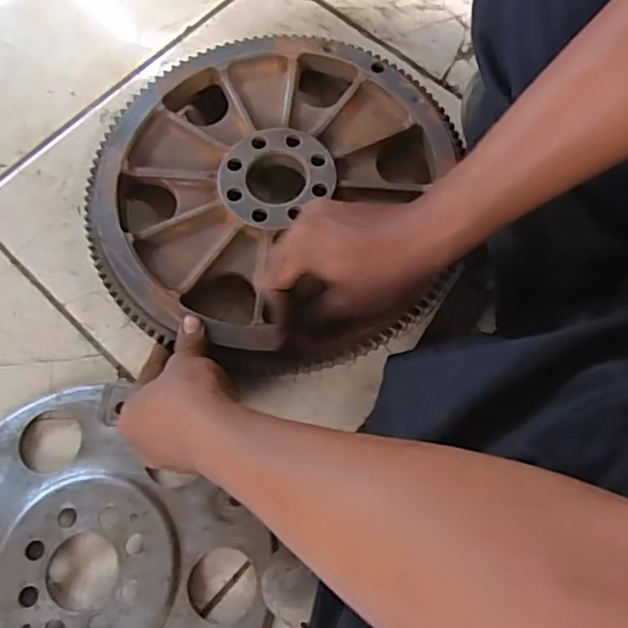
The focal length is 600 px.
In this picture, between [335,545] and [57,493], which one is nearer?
[335,545]

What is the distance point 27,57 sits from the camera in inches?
24.13

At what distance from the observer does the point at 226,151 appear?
0.522 meters

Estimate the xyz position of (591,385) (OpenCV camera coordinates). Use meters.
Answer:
(0.153, 0.039, 0.331)

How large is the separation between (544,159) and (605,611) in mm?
247

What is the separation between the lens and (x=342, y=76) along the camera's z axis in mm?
561

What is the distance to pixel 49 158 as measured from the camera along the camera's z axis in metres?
0.570

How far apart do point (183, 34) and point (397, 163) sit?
0.896 feet

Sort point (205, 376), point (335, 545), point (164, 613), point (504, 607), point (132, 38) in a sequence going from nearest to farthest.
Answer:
1. point (504, 607)
2. point (335, 545)
3. point (205, 376)
4. point (164, 613)
5. point (132, 38)

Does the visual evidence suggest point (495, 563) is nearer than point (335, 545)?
Yes

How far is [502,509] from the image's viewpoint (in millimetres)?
210

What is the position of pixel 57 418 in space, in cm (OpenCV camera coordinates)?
(-20.3, 8.2, 48.8)

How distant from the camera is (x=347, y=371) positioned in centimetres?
49.3

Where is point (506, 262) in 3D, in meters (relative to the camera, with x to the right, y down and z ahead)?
(0.137, -0.037, 0.425)

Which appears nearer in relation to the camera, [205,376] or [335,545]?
[335,545]

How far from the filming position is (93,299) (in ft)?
1.709

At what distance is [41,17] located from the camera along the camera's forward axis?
63.1cm

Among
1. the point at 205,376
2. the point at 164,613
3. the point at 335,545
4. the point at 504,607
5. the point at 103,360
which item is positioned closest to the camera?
the point at 504,607

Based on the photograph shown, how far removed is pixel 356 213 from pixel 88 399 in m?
0.260

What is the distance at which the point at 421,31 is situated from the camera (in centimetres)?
62.1

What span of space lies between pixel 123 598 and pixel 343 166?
1.215 feet

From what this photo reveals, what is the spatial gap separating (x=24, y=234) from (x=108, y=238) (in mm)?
116

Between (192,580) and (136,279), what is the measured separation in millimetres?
226
